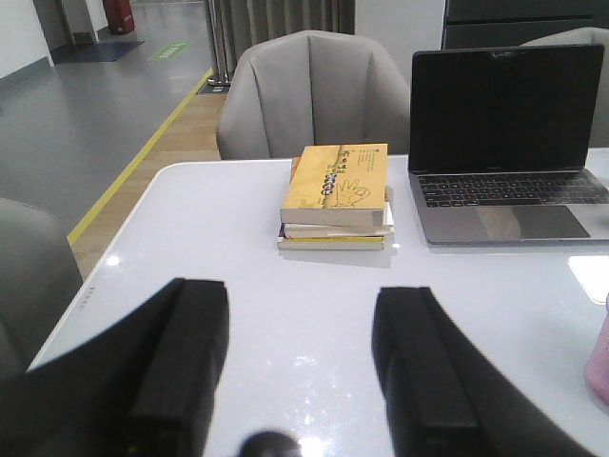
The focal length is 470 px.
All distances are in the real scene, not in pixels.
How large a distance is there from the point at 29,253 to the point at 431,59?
72.1 cm

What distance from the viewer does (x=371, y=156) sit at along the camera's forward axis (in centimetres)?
76.9

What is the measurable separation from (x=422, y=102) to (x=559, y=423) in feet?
1.697

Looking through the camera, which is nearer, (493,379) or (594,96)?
(493,379)

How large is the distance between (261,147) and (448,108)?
1.677 ft

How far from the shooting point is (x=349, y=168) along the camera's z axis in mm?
742

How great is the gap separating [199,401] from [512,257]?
63.1 cm

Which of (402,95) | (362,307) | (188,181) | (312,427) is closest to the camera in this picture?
(312,427)

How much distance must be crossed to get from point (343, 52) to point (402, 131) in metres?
0.242

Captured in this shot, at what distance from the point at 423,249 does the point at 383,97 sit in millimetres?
545

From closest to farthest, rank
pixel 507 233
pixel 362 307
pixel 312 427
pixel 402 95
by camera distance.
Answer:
1. pixel 312 427
2. pixel 362 307
3. pixel 507 233
4. pixel 402 95

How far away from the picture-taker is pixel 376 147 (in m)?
0.798

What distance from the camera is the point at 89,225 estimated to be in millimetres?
2211

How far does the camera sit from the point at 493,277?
60.6 cm

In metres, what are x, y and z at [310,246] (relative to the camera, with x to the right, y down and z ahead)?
(0.008, 0.056, 0.675)

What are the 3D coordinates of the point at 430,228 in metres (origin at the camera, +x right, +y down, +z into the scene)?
(0.185, 0.031, 0.691)

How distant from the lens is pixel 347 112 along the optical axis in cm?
116.2

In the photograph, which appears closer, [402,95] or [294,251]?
[294,251]

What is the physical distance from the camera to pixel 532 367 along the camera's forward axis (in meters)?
0.487

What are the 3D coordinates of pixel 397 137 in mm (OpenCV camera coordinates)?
(215, -163, 1095)

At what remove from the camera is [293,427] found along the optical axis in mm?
449

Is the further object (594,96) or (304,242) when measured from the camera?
(594,96)

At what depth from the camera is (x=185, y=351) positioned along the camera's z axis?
0.088m
